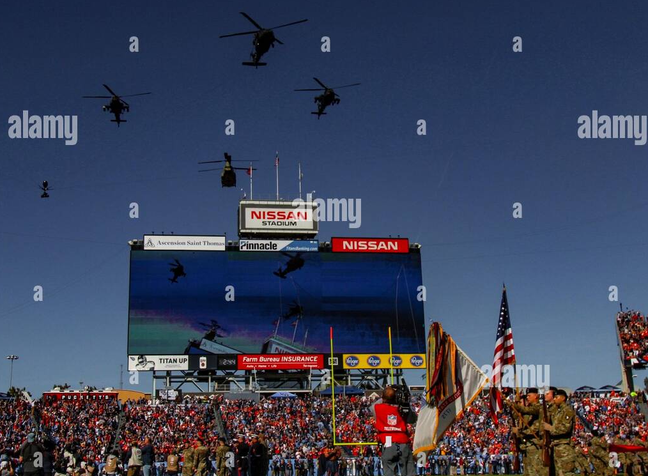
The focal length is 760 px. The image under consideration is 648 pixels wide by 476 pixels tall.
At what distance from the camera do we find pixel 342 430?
160 feet

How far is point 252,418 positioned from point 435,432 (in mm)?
38609

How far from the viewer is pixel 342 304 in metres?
58.1

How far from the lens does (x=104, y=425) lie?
50.3 metres

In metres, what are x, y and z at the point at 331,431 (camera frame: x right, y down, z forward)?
(0.48, 12.63, 49.57)

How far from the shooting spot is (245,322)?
56808 millimetres

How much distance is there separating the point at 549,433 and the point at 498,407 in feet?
18.1

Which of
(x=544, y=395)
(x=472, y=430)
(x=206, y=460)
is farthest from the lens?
(x=472, y=430)

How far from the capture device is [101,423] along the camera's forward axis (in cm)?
5038

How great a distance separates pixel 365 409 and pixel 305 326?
812 cm

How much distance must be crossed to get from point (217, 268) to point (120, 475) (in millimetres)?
22908

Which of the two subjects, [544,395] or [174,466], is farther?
[174,466]

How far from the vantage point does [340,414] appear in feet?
172

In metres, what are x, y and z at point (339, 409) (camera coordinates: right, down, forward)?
(1.05, 12.05, 53.51)

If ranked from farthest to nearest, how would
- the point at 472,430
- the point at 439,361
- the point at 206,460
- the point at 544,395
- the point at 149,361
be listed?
the point at 149,361, the point at 472,430, the point at 206,460, the point at 439,361, the point at 544,395

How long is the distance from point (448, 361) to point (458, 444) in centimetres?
3009

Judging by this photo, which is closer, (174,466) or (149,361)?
(174,466)

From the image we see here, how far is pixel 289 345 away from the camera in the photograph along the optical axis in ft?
188

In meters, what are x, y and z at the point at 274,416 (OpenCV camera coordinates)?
(-3.39, 12.22, 52.12)

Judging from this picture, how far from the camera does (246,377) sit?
58978 millimetres

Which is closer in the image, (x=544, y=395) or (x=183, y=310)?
(x=544, y=395)

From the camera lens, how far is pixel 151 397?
65559 millimetres

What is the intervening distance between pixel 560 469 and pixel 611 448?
1699 centimetres
